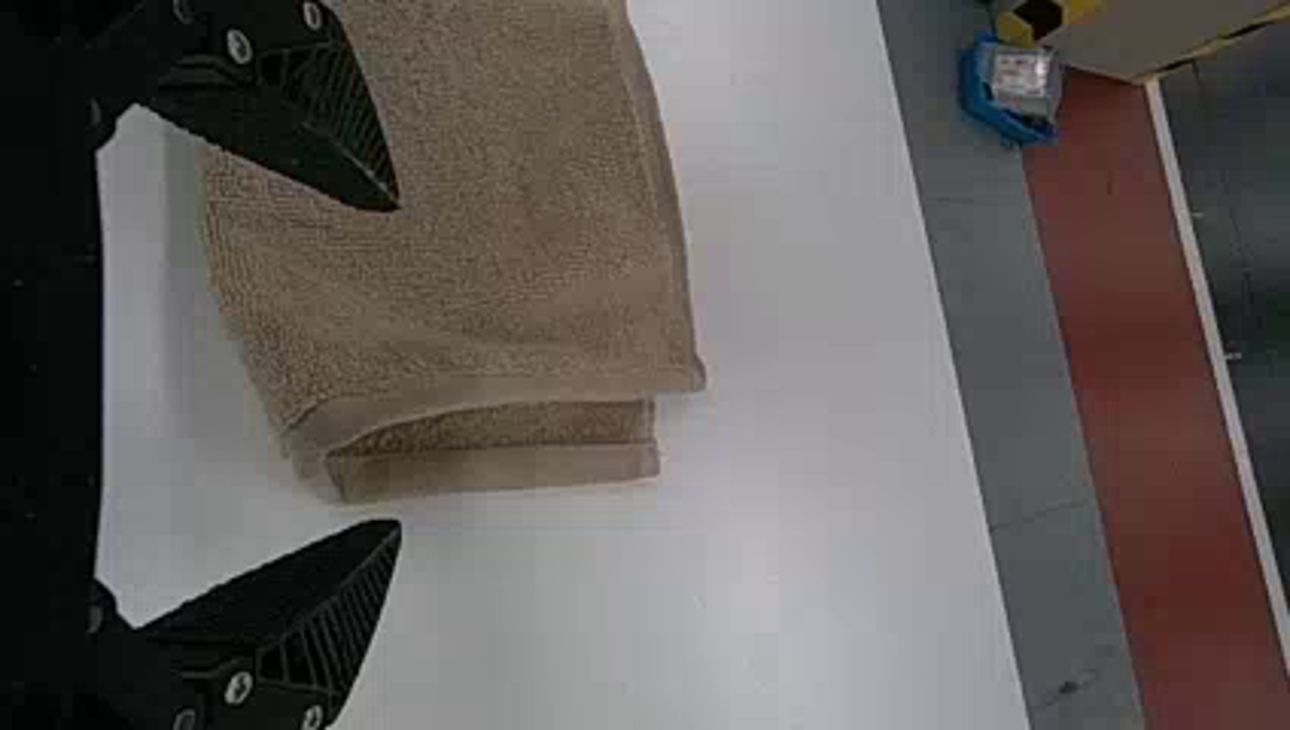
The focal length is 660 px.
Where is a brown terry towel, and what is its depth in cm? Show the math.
Location: (463, 330)
Edges: (209, 264), (680, 225)
Apparent size = sqrt((680 - 209)^2 + (264 - 225)^2) = 473 px
True size: about 18.1 cm
Distance from the camera = focal length * true size / apparent size = 660 * 18.1 / 473 = 25.3 cm
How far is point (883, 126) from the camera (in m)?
0.38
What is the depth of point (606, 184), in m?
0.29
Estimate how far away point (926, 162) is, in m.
1.72
